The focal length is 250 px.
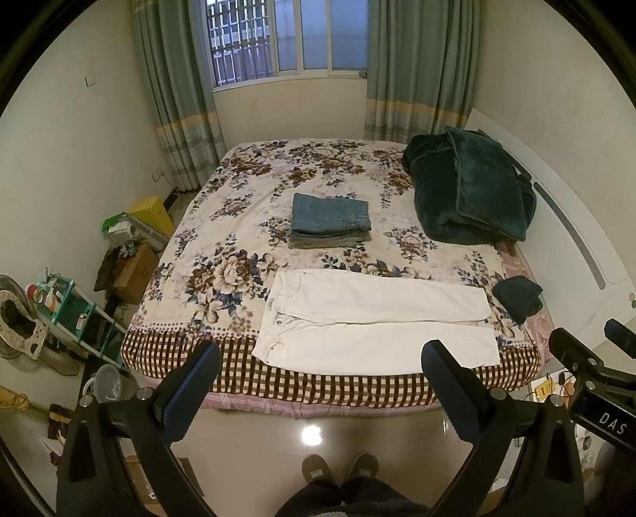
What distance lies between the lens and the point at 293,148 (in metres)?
1.542

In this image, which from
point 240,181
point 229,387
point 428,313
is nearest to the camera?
point 229,387

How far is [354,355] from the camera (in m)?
0.687

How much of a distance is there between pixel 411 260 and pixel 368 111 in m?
1.340

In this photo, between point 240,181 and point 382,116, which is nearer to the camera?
point 240,181

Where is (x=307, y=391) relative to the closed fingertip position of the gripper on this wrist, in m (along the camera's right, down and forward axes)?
(-0.041, 0.319, 0.498)

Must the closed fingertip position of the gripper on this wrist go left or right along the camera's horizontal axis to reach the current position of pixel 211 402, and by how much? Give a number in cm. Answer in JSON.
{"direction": "left", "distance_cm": 36.6}

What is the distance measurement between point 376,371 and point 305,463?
599 millimetres

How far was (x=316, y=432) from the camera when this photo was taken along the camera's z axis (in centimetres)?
90.4

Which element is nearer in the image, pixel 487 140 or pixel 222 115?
pixel 487 140

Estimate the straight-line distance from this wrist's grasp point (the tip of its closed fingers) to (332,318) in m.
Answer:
0.649

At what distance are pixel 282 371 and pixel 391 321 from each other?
377mm

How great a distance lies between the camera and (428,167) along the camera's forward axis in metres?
1.026

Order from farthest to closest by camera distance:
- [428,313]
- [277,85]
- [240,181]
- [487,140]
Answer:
[277,85]
[240,181]
[487,140]
[428,313]

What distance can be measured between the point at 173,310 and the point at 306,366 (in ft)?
1.791

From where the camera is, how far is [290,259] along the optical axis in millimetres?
935

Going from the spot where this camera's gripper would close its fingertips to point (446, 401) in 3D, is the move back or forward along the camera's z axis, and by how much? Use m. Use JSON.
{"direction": "back", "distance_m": 0.040}

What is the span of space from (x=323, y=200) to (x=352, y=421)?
38.28 inches

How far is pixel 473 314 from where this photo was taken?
0.756 metres

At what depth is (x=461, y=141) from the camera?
947 mm

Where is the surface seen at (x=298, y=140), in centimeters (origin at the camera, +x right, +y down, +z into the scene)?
(-17.3, -94.3, 164.0)

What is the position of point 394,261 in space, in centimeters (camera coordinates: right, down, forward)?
(28.6, -2.3, 92.3)

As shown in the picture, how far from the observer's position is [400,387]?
628 mm

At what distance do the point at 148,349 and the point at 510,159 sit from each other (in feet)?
6.746

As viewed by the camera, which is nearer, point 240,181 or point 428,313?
point 428,313

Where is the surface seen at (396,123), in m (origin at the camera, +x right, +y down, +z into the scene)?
(0.594, -1.132, 1.610)

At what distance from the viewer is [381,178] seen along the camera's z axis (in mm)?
1288
